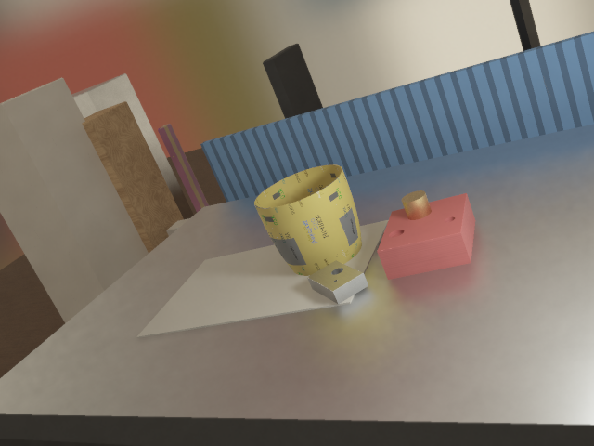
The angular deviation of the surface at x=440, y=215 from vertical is 90°.
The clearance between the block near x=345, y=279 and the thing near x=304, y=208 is 0.7 inches.
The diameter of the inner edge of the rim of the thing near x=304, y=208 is 6.2 inches.
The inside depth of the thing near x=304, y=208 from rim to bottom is 5.3 inches.
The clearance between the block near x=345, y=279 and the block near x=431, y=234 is 1.2 inches.
